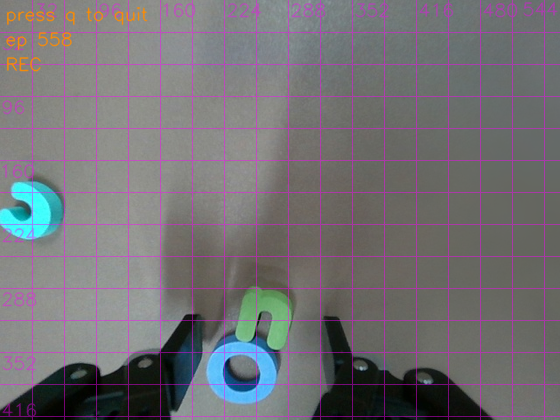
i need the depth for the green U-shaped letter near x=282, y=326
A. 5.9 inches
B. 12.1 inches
A
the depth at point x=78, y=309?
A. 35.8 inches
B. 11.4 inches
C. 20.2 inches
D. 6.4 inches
D
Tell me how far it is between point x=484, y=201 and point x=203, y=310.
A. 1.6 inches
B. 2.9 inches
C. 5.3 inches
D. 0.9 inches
C
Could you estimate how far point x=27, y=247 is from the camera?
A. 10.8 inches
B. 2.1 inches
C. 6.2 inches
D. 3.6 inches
C
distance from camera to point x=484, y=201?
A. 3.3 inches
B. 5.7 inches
B
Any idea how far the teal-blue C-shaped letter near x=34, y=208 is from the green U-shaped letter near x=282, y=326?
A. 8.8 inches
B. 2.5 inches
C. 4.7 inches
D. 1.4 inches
C
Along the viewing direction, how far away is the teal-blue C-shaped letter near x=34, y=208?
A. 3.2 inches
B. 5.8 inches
B
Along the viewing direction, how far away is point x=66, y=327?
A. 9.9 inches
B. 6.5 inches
B
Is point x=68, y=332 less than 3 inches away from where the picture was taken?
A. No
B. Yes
A
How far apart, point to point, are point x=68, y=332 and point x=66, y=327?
0.1 inches
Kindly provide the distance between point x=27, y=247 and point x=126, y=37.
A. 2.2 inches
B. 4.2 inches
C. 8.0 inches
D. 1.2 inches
B
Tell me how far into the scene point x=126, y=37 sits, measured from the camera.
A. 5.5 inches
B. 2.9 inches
A
